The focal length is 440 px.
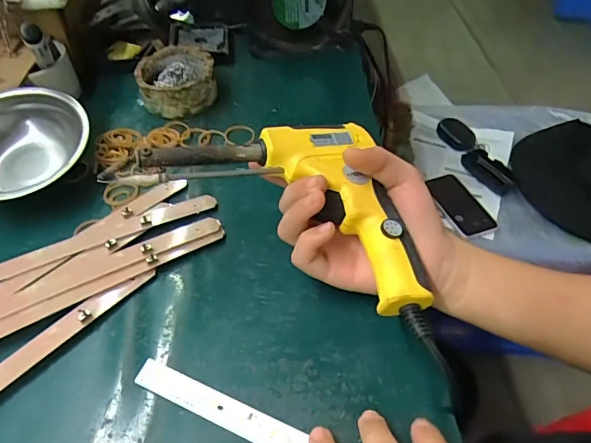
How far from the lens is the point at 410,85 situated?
6.229 feet

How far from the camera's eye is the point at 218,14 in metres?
0.57

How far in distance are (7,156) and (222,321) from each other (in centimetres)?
28.0

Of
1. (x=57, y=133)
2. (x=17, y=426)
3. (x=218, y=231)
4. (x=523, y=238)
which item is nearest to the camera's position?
(x=17, y=426)

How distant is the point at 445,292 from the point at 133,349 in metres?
0.22

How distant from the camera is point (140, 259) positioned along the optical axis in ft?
1.09

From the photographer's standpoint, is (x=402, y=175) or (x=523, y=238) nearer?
(x=402, y=175)

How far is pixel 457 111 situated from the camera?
1058mm

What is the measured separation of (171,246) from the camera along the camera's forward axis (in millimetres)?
341

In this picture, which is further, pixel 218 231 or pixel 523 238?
pixel 523 238

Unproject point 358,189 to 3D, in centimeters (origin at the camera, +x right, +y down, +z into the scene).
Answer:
(4.2, -2.1, 30.5)

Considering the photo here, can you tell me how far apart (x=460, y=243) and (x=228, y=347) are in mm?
175

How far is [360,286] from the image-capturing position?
307 millimetres

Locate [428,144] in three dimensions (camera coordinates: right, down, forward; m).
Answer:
(0.293, -0.171, 1.013)

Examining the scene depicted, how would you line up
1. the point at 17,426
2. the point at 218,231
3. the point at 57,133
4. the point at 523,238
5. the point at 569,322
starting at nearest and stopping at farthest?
1. the point at 17,426
2. the point at 569,322
3. the point at 218,231
4. the point at 57,133
5. the point at 523,238

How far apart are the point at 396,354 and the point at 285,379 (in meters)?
0.07

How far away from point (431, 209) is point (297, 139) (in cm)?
10.5

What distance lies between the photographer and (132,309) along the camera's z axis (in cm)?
31.3

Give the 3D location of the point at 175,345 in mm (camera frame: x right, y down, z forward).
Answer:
(-82, 85, 296)

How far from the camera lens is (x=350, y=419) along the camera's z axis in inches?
10.37

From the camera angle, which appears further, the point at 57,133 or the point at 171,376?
the point at 57,133

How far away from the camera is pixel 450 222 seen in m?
0.83

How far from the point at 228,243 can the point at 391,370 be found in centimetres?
15.7
